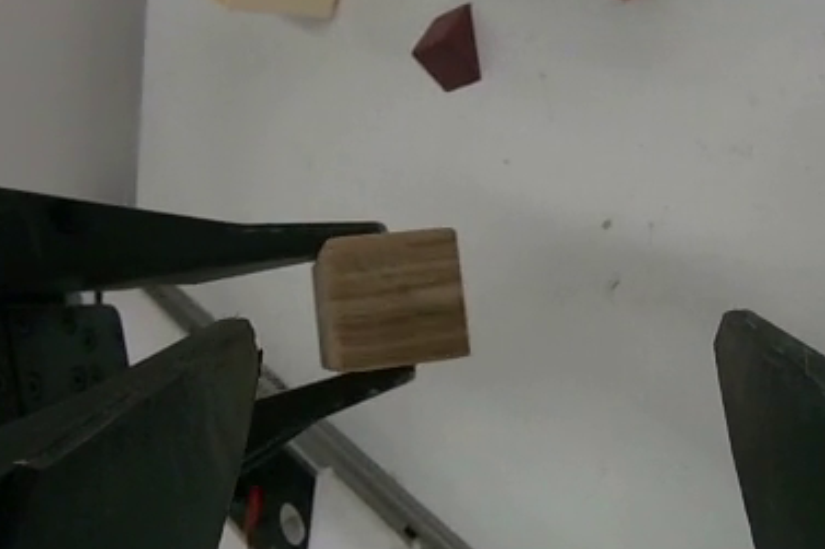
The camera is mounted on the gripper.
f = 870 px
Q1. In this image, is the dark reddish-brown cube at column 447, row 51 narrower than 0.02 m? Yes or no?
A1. no

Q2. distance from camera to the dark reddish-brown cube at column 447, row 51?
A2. Roughly 0.436 m.

